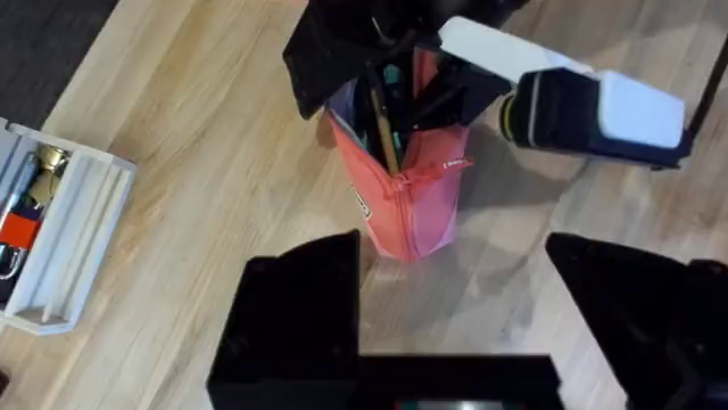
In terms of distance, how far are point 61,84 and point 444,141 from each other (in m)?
1.624

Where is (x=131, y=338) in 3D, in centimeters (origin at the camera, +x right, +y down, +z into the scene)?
(-23.4, 13.2, 42.2)

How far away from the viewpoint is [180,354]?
41.5 cm

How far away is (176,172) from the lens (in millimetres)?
448

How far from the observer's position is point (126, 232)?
441mm

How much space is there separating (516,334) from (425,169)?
0.184m

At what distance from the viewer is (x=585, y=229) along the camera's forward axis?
40.0cm

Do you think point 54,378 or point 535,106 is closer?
point 535,106

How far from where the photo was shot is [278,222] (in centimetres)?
42.9

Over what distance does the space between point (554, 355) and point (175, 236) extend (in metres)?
0.394

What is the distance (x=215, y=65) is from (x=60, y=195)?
207 millimetres

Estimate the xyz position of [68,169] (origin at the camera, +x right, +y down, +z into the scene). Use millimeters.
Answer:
(-293, -40, 415)

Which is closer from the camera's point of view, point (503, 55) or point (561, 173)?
point (503, 55)

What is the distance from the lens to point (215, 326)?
416 millimetres

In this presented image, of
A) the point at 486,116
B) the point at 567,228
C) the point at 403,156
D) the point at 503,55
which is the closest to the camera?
the point at 503,55

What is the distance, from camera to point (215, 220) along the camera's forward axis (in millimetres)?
435

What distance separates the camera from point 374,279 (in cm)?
41.0

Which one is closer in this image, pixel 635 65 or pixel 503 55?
pixel 503 55

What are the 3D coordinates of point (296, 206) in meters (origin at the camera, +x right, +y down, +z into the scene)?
(-0.067, -0.003, 0.430)

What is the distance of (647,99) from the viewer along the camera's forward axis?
16.8 cm

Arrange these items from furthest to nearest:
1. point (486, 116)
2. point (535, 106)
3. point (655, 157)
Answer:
point (486, 116) → point (655, 157) → point (535, 106)

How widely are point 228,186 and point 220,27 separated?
0.612ft

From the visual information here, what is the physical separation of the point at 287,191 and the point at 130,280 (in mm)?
188
